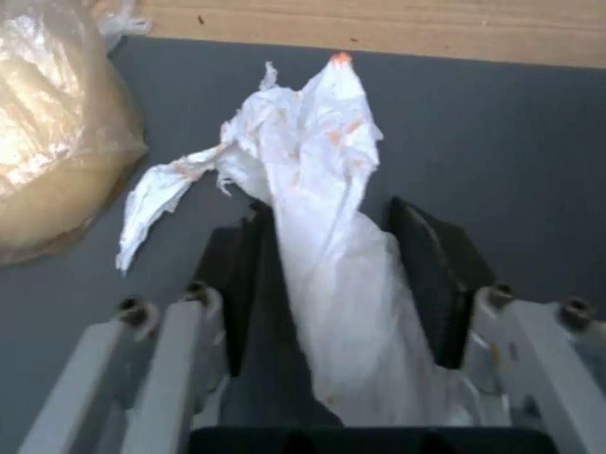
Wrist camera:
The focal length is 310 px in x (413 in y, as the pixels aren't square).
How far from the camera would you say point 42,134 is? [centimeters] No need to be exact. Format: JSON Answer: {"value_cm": 11}
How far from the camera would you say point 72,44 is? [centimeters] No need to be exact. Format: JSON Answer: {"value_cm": 12}
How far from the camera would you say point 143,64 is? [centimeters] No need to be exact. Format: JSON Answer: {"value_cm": 16}
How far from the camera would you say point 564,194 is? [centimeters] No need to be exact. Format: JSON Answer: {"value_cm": 12}
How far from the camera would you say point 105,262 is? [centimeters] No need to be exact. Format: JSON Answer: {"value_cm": 12}
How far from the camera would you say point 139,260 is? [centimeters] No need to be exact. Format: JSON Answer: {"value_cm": 12}
